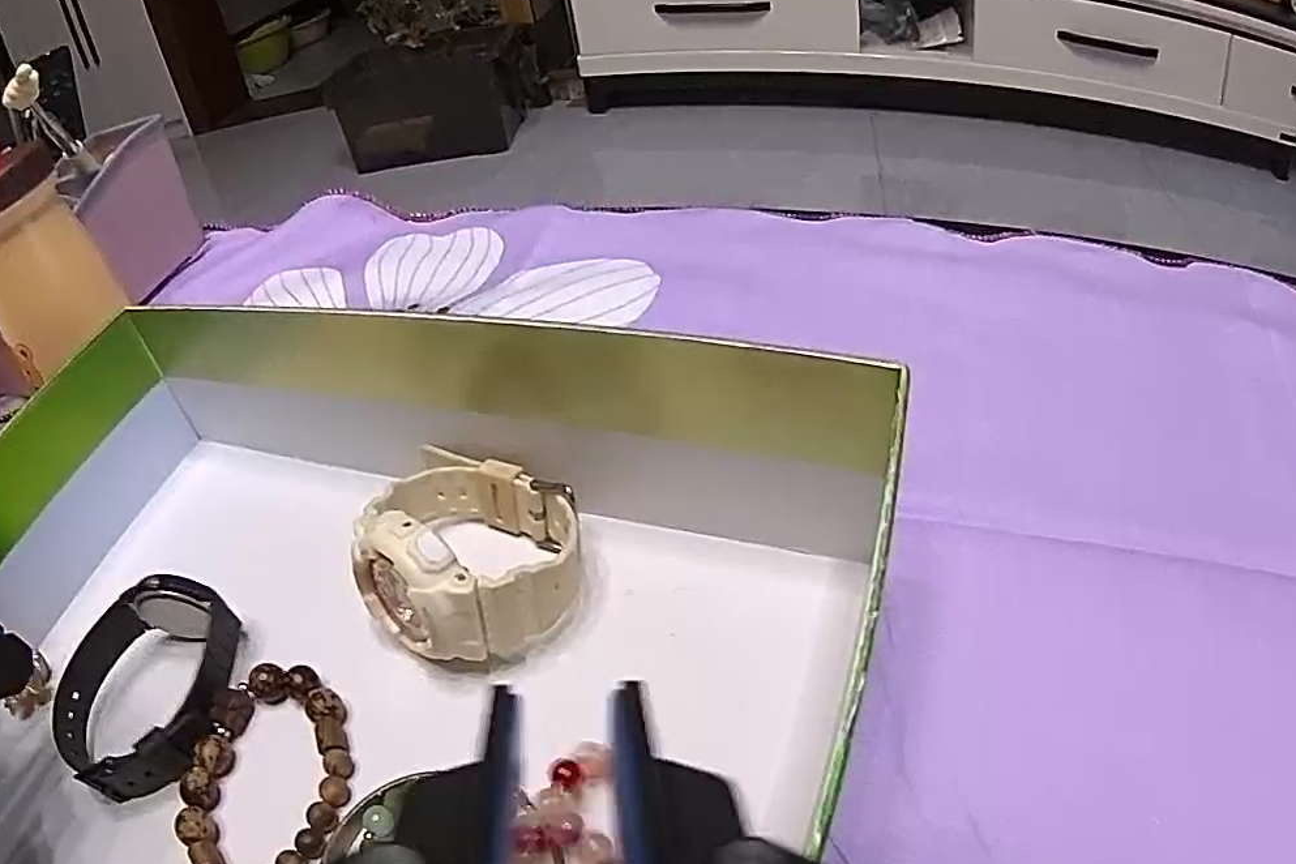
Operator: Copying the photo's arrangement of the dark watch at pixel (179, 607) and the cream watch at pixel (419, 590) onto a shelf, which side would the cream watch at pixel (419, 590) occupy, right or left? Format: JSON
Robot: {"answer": "right"}
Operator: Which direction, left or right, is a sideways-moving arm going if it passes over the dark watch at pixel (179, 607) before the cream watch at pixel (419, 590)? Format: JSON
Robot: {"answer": "right"}
